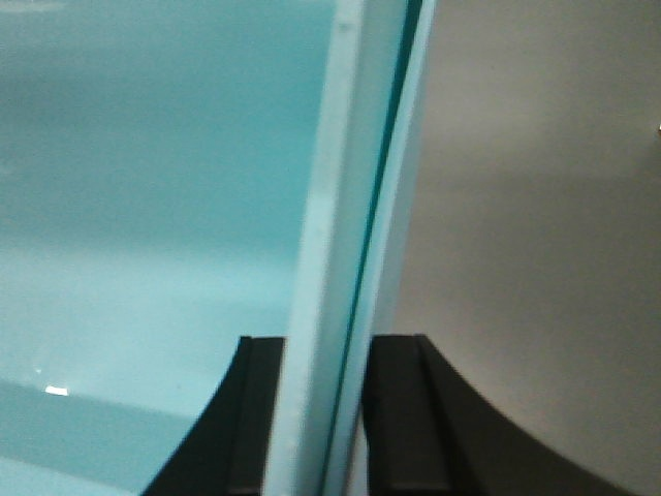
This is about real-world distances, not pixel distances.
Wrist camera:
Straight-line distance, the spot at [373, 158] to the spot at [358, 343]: 4.1 cm.
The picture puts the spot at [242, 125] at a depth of 21.0 cm.
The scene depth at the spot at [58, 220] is 21.5 cm.
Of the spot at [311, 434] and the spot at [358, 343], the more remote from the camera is the spot at [358, 343].
